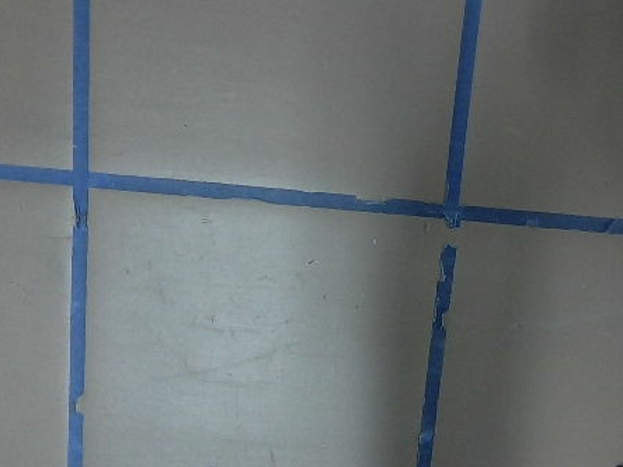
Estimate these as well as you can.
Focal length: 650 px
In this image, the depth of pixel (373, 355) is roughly 437 millimeters.
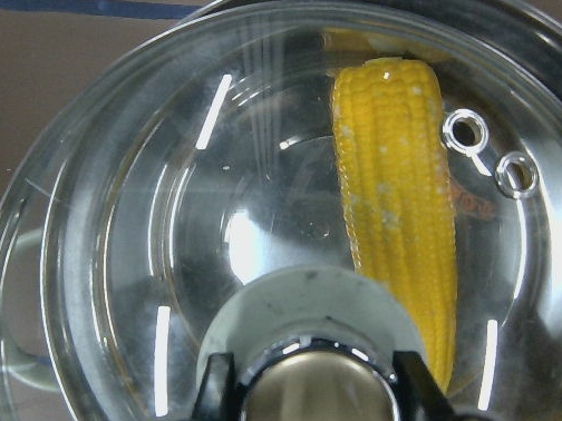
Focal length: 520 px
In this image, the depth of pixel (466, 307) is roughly 264 millimeters.
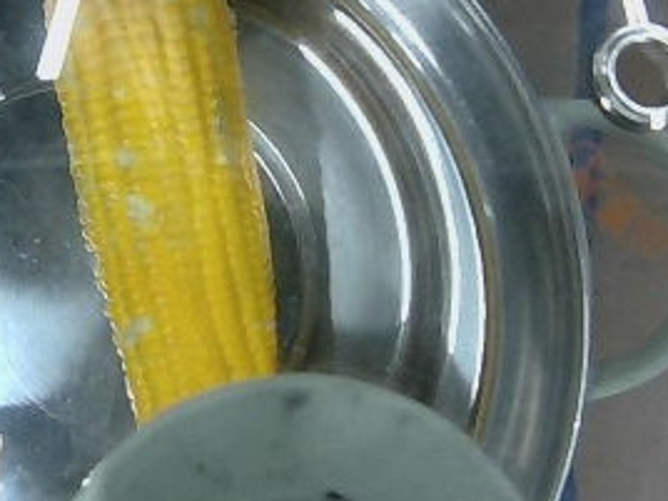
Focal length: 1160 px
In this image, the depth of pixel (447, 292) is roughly 302 millimeters.
